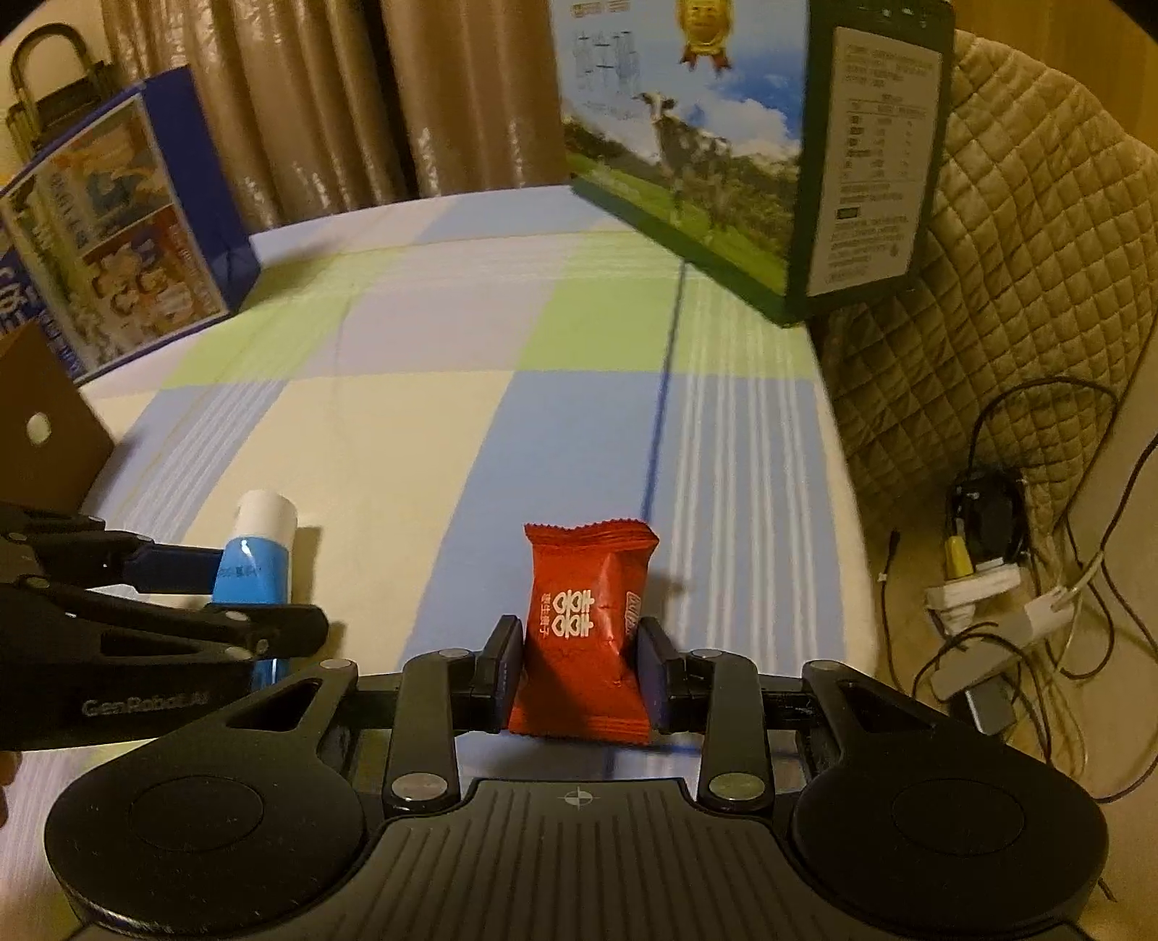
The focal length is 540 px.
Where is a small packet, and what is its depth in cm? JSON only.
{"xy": [577, 690], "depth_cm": 13.2}
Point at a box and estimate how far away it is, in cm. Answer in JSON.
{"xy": [769, 138], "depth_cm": 20.6}
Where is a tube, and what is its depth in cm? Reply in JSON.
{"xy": [255, 560], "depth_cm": 17.7}
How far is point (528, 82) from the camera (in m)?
1.027
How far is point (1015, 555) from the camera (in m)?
0.483
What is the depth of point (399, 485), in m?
0.231
